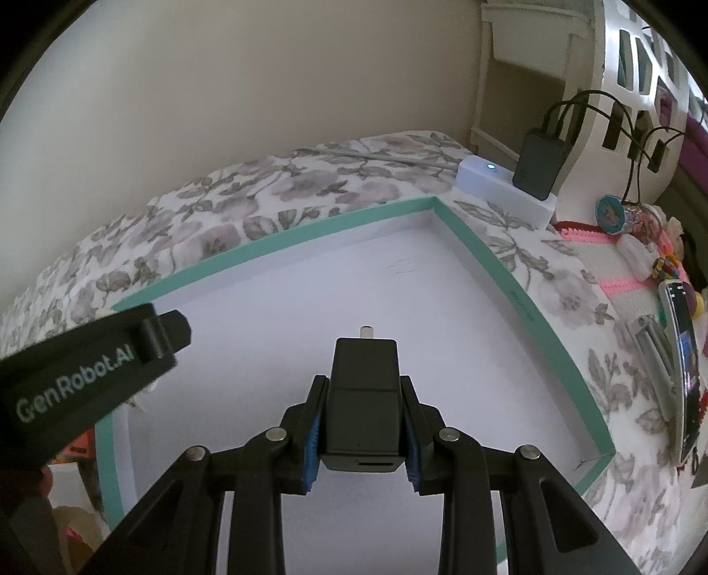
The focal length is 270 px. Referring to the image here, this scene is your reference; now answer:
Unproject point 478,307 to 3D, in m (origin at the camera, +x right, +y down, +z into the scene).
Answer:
(0.082, -0.003, 0.176)

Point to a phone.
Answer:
[684, 363]

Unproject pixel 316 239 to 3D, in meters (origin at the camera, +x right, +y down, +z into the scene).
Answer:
(-0.032, -0.054, 0.197)

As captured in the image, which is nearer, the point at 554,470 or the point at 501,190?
the point at 554,470

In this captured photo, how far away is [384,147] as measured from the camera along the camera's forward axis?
331mm

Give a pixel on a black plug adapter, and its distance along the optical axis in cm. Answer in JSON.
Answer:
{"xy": [363, 403], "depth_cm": 9.3}

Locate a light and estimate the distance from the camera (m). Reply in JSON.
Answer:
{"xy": [491, 166], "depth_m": 0.242}

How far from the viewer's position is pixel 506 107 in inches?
12.79

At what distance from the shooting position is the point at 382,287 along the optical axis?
0.188 m

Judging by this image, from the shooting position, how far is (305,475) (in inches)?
2.54

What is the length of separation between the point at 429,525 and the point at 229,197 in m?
0.354

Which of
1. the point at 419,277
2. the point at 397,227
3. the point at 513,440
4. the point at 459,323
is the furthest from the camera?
the point at 397,227

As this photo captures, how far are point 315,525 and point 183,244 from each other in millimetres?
260

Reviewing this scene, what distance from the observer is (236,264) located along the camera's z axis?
7.27 inches

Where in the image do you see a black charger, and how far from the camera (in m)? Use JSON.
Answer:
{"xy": [540, 164], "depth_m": 0.186}

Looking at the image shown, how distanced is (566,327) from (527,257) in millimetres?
74

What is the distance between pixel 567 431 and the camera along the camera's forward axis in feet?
0.395

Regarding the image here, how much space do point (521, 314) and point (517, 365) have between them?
1.29 inches

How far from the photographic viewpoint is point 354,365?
106 mm

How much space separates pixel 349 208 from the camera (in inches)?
9.25

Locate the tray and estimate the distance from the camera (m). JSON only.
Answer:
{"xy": [505, 278], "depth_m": 0.161}

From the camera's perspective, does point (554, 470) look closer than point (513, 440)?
Yes
